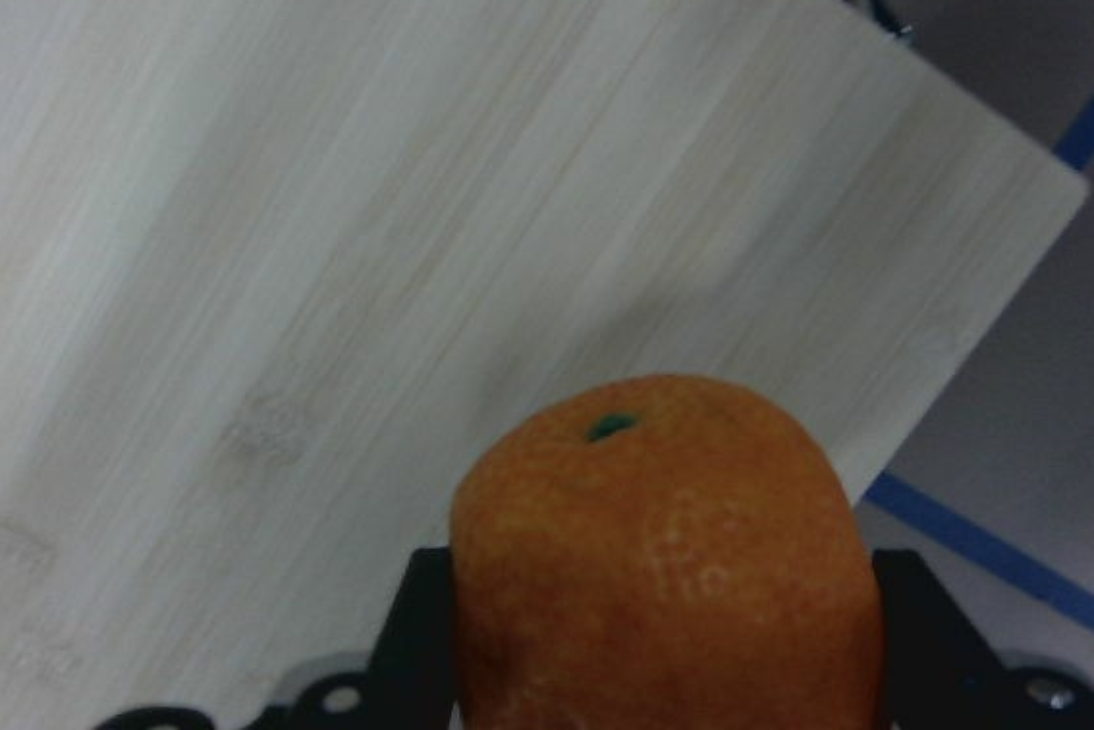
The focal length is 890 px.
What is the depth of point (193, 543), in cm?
20.6
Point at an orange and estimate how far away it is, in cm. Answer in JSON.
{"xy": [658, 557], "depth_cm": 11.9}
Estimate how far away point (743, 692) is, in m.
0.117
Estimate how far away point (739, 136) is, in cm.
19.1
